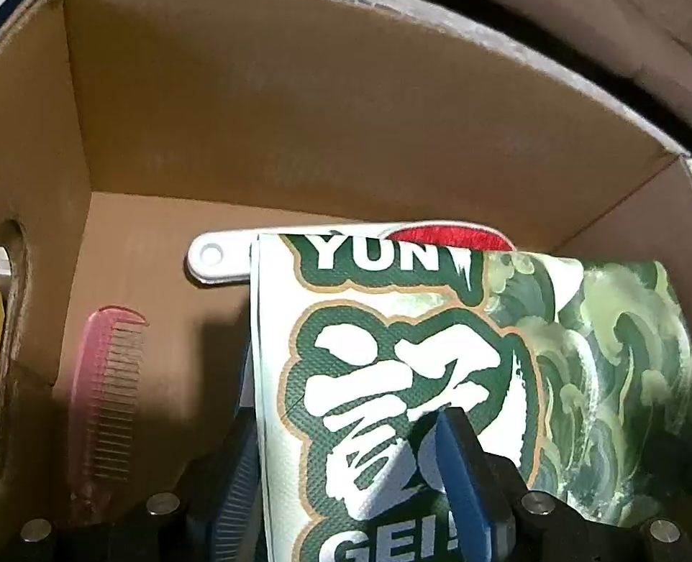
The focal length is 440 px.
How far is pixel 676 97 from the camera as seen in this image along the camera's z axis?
3.178 feet

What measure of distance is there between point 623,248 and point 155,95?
28.9 centimetres

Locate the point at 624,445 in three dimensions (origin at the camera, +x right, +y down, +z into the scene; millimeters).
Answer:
(112, 65, 144)

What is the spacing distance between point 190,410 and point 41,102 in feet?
0.506

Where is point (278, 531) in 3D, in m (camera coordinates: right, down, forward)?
(-0.018, 0.064, 0.100)

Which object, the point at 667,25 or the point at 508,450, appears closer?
the point at 508,450

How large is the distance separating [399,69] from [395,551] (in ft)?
0.593

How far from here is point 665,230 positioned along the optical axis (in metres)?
0.224

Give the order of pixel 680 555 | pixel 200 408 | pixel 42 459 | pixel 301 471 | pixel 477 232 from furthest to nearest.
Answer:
pixel 477 232, pixel 200 408, pixel 42 459, pixel 301 471, pixel 680 555

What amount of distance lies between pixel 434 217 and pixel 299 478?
204 mm

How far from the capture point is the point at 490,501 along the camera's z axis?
0.249 ft

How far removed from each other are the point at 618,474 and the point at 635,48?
123.0cm

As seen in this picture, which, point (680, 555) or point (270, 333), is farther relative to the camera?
point (270, 333)

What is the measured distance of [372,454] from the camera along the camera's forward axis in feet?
0.375

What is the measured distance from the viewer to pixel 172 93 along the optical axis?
0.176m

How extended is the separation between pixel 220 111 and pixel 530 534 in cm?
19.8

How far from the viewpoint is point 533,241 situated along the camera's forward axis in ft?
1.005

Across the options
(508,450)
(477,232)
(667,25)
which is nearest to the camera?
(508,450)

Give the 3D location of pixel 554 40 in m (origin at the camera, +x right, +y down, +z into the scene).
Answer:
(0.505, -0.598, 0.891)

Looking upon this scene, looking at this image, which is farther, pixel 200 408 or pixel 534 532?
pixel 200 408

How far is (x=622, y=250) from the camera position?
0.257 metres

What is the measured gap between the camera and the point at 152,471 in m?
0.181

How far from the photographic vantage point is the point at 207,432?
19.8cm
